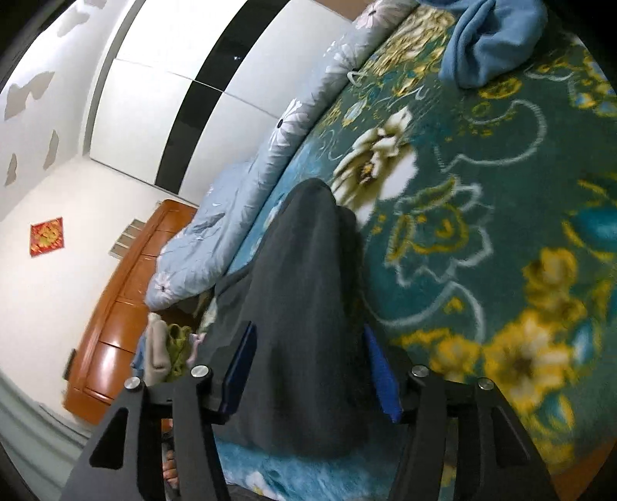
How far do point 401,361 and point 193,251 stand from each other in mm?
1122

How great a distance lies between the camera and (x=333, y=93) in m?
0.49

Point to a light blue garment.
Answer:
(490, 42)

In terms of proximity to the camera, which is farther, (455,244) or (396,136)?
(396,136)

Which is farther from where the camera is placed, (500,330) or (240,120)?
(240,120)

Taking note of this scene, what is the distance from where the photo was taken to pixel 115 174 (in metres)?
1.64

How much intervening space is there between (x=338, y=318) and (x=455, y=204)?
0.331 feet

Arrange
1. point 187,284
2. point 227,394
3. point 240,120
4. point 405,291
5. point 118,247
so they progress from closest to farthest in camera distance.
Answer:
1. point 227,394
2. point 405,291
3. point 187,284
4. point 118,247
5. point 240,120

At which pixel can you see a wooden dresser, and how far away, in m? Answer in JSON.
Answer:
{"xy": [123, 308], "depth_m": 0.982}

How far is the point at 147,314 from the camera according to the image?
1031 millimetres

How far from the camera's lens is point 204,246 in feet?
3.36

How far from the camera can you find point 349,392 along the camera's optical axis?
0.12 meters

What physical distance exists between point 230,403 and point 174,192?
239.8cm

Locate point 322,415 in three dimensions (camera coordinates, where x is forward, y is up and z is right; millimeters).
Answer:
(111, -83, 8)

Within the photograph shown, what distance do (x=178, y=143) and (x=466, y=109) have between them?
216.6 cm

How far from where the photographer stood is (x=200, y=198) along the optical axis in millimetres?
2014

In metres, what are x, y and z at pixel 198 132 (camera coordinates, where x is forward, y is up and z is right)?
(1.604, 1.104, -0.913)

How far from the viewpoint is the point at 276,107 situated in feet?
5.04

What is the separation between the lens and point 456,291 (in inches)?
4.18
